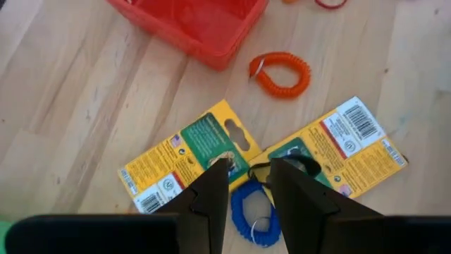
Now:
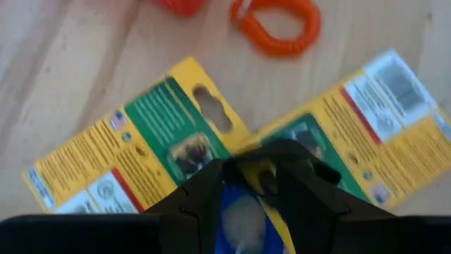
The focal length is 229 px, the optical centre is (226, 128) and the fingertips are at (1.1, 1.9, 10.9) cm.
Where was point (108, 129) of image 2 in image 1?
[170, 146]
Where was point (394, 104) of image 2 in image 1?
[356, 133]
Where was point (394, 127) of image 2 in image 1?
[356, 148]
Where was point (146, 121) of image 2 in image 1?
[194, 142]
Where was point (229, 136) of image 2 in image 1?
[247, 152]
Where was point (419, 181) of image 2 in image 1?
[371, 183]
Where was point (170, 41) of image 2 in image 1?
[209, 87]
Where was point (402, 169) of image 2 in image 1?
[360, 175]
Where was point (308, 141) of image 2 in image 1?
[298, 156]
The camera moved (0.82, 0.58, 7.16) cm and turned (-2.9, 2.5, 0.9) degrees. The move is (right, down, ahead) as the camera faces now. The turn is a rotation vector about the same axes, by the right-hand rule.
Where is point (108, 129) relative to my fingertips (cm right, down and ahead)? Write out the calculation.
Match in image 1: (170, 146)
Lens distortion: small
Without the rotation = (170, 146) rotated by (2.9, -2.5, -0.9) degrees = (160, 135)
Disparity in x = 160 - 108 = 52 px
Pixels from centre = 160 - 226 = -66 px
Depth = (focal length * move right - pixels from centre * move ahead) / disparity = (229 * 0.82 - (-66) * 7.16) / 52 = (187.78 - (-472.56)) / 52 = 660.34 / 52 = 12.7 cm
Right of the camera = (x - centre x) * depth / focal length = (108 - 226) * 12.7 / 229 = -6.5 cm
Down from the camera = (y - centre y) * depth / focal length = (129 - 128) * 12.7 / 229 = 0.1 cm
From the fingertips = (right, down, depth) - fingertips = (-6.5, 0.1, 12.7) - (1.1, 1.9, 10.9) = (-7.6, -1.8, 1.8) cm
Would the fingertips close on that exact spot? no
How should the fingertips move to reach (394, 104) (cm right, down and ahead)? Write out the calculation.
Match in image 1: (356, 133)
Lens distortion: small
Without the rotation = (356, 133) rotated by (2.9, -2.5, -0.9) degrees = (343, 120)
Disparity in x = 343 - 394 = -51 px
Pixels from centre = 343 - 226 = 117 px
Depth = (focal length * move right - pixels from centre * move ahead) / disparity = (229 * 0.82 - 117 * 7.16) / (-51) = (187.78 - 837.72) / (-51) = -649.94 / (-51) = 12.7 cm
Right of the camera = (x - centre x) * depth / focal length = (394 - 226) * 12.7 / 229 = 9.3 cm
Down from the camera = (y - centre y) * depth / focal length = (104 - 128) * 12.7 / 229 = -1.3 cm
From the fingertips = (right, down, depth) - fingertips = (9.3, -1.3, 12.7) - (1.1, 1.9, 10.9) = (8.2, -3.2, 1.8) cm
Would the fingertips close on that exact spot? no
